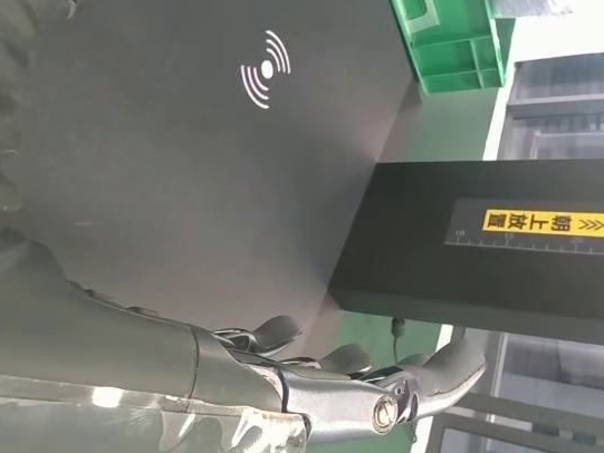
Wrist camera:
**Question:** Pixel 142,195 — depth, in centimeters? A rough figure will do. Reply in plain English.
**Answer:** The distance between the lens and pixel 142,195 is 21cm.

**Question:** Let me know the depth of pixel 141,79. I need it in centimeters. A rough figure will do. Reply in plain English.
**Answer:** The z-distance from the camera to pixel 141,79 is 21cm.

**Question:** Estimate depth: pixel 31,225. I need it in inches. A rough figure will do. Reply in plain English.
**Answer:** The range from the camera to pixel 31,225 is 7in.

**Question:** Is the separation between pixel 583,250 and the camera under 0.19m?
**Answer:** no

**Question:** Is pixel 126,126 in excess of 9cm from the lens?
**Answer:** yes

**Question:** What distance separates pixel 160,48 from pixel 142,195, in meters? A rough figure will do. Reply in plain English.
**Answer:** The 3D distance between pixel 160,48 and pixel 142,195 comes to 0.06m.

